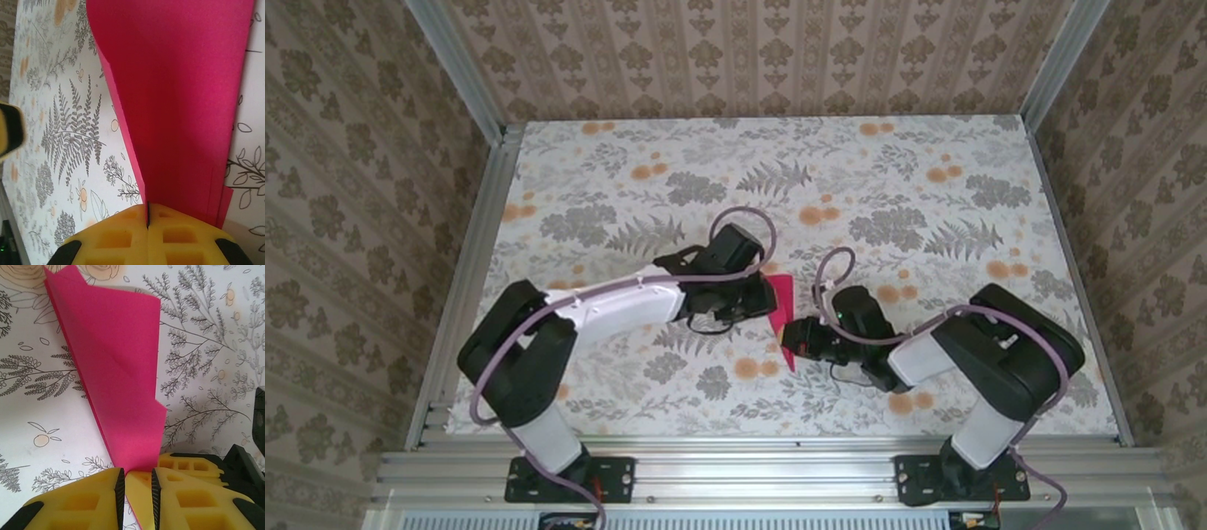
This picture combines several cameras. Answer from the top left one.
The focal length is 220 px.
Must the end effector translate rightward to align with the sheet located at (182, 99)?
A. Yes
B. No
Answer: A
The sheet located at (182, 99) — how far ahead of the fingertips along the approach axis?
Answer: 0.016 m
